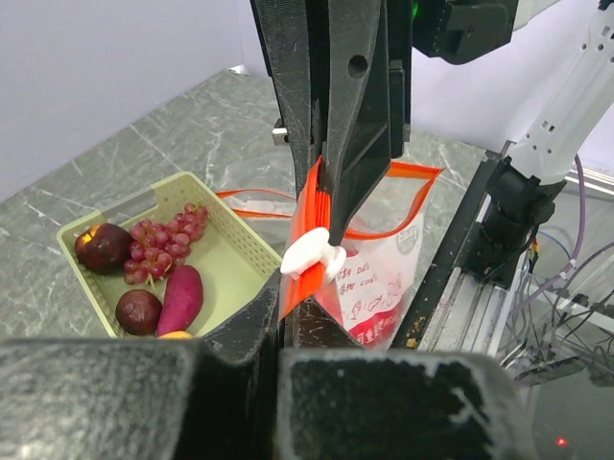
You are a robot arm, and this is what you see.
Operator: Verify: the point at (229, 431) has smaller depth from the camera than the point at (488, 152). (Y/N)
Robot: Y
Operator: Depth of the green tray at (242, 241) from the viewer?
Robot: 551 millimeters
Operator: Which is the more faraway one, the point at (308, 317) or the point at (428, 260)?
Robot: the point at (428, 260)
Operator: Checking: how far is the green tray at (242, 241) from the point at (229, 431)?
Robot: 504 millimeters
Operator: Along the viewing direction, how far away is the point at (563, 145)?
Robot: 436 millimeters
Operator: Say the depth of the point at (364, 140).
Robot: 181 millimeters
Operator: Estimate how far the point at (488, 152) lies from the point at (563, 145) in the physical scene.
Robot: 362 millimeters
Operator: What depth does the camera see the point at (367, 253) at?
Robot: 221 millimeters
